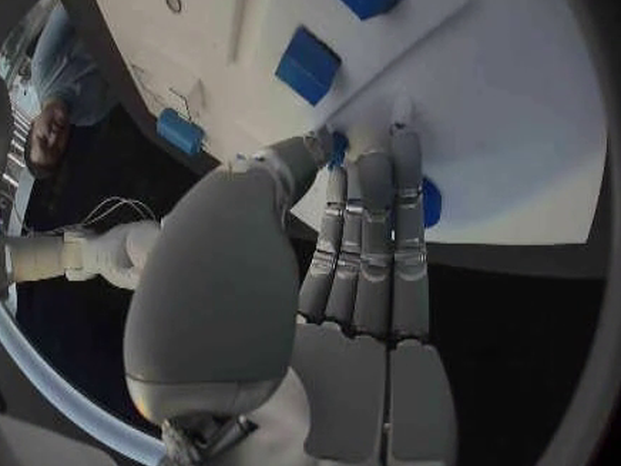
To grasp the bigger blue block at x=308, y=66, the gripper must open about 0.020 meters.
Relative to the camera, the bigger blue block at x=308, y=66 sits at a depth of 0.065 meters.
